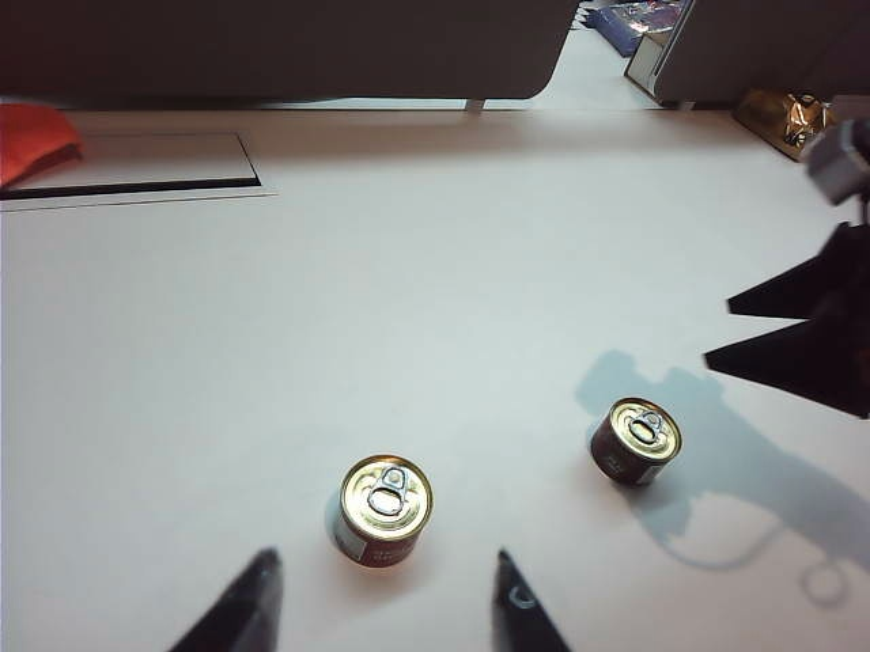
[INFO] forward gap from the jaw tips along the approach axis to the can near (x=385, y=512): 18.9 cm
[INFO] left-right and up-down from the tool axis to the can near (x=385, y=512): left 2.7 cm; down 18.1 cm
